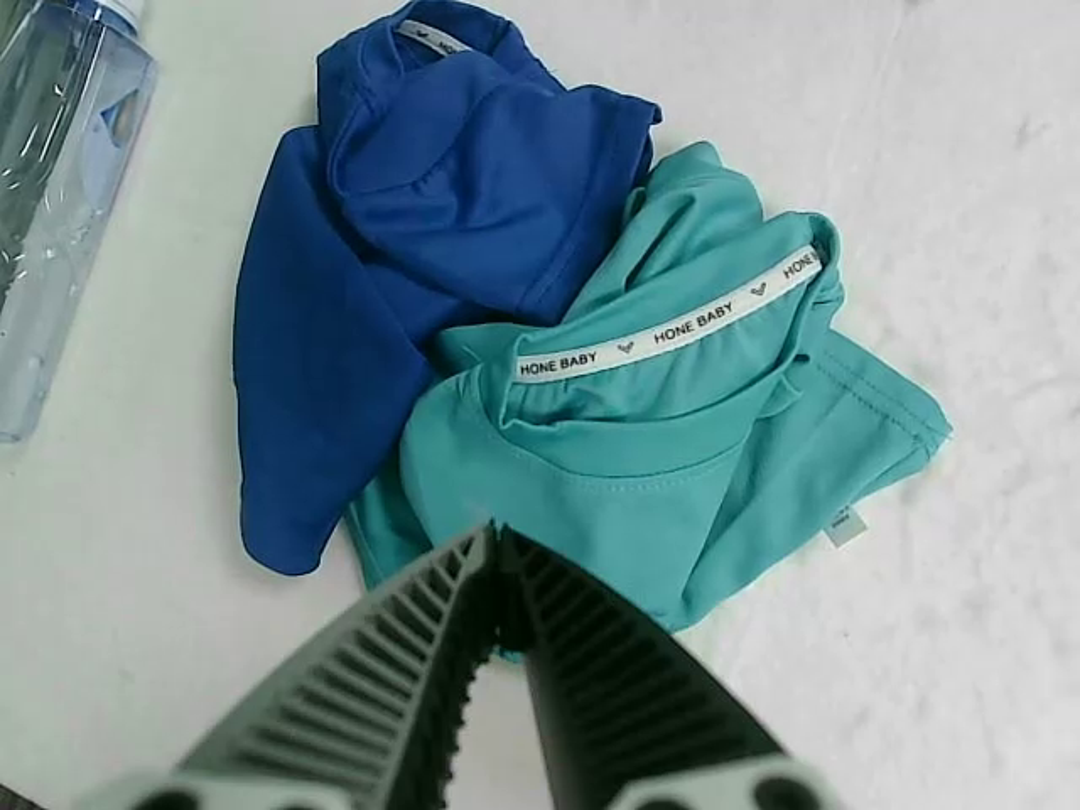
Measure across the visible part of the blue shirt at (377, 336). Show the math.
Physical span ≈ 24.2 cm
Edge pixels: (269, 565), (521, 34)
Span in pixels = √((521 − 269)² + (565 − 34)²) = 588 px
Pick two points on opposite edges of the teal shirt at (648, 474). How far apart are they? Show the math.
Physical span ≈ 12.1 cm
Edge pixels: (548, 327), (730, 594)
Span in pixels = √((730 − 548)² + (594 − 327)²) = 323 px
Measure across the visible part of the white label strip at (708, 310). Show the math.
Physical span ≈ 11.0 cm
Edge pixels: (521, 382), (821, 267)
Span in pixels = √((821 − 521)² + (382 − 267)²) = 321 px
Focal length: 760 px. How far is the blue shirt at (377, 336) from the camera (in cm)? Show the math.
Depth = focal length × physical span ÷ span in pixels = 760 × 24.2 ÷ 588 = 31.3 cm
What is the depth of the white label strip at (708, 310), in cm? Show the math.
Depth = focal length × physical span ÷ span in pixels = 760 × 11.0 ÷ 321 = 26.0 cm
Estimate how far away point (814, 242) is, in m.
0.27
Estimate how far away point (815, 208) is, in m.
0.30
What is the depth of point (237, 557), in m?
0.35
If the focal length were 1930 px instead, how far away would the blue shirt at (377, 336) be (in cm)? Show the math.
Depth = focal length × physical span ÷ span in pixels = 1930 × 24.2 ÷ 588 = 79.4 cm
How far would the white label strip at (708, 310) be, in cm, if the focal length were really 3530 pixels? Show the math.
Depth = focal length × physical span ÷ span in pixels = 3530 × 11.0 ÷ 321 = 121.0 cm
